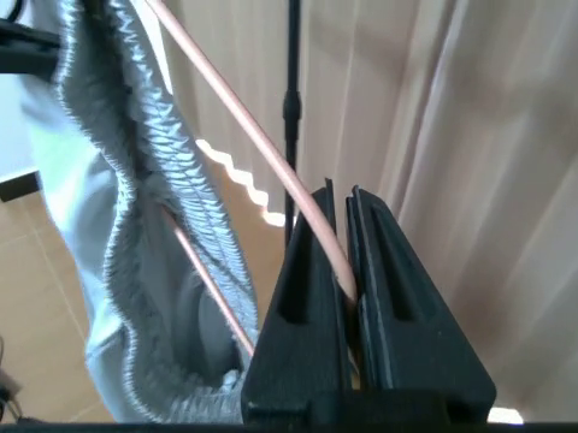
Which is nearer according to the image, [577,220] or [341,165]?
[577,220]

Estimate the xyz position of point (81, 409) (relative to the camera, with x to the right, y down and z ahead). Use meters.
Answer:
(-0.558, 0.521, 1.088)

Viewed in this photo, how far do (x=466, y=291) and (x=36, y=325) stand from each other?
128.8 centimetres

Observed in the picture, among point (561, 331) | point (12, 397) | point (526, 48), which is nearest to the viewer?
point (526, 48)

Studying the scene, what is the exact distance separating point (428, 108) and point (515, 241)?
0.322 metres

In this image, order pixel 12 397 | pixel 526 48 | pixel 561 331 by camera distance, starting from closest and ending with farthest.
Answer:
pixel 526 48
pixel 561 331
pixel 12 397

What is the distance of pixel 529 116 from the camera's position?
2.063 feet

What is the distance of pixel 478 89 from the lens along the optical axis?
0.666 m

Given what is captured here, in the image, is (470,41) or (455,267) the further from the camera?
(455,267)

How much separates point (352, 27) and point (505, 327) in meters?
0.776

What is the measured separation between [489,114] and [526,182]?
14.1cm

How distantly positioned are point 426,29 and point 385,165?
321mm

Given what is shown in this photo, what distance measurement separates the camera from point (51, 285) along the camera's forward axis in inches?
54.80

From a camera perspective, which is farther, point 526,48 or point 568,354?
point 568,354

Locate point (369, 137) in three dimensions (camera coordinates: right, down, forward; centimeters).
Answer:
(18.7, -18.3, 90.3)

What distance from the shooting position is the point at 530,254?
758 millimetres

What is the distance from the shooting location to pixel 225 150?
1.564m

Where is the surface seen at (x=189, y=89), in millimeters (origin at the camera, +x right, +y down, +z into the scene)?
(-375, -485, 1524)

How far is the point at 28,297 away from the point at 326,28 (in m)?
1.275

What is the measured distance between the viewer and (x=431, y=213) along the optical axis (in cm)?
88.9

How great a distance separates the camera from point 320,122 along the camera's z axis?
3.356 feet

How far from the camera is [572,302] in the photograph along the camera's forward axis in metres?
0.749

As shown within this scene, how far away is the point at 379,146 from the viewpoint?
895mm
